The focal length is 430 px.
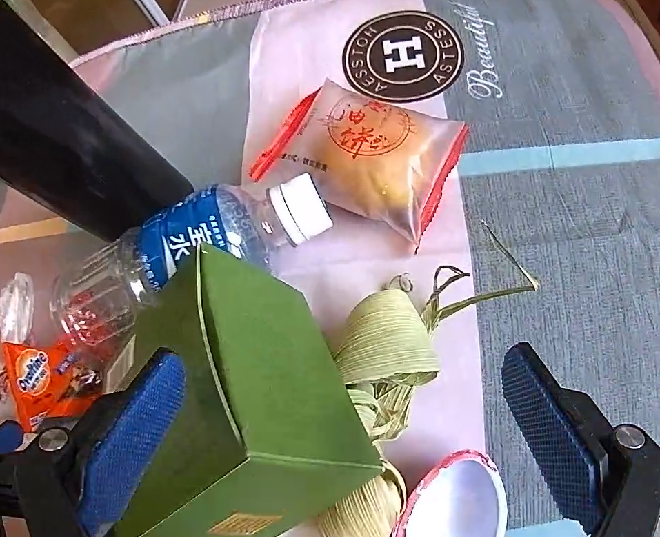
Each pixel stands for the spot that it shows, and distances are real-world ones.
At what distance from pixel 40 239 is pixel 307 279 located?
243mm

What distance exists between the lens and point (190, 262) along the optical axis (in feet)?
0.499

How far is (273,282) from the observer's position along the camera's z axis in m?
0.175

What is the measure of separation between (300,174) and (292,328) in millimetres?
91

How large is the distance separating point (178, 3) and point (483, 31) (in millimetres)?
1248

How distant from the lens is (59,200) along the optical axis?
0.602 ft

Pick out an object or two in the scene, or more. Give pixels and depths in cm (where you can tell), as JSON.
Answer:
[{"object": "green box", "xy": [254, 398], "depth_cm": 11.7}, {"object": "plastic bottle", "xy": [213, 232]}]

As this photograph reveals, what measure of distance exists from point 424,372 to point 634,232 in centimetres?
14.7

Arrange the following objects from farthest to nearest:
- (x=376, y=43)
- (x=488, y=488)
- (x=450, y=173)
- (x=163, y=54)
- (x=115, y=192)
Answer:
(x=163, y=54), (x=376, y=43), (x=450, y=173), (x=115, y=192), (x=488, y=488)

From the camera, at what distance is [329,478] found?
0.124 meters

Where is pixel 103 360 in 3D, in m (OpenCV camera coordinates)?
(-0.124, 0.052, 0.206)

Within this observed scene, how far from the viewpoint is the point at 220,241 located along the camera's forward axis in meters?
0.184

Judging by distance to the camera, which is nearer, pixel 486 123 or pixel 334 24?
pixel 486 123

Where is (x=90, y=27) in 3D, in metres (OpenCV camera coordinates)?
(-0.622, -0.596, 0.825)

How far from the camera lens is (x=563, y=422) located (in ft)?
0.248

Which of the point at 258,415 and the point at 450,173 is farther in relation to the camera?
the point at 450,173

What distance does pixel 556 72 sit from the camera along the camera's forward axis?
0.232m

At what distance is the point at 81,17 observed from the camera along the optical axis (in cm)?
78.5
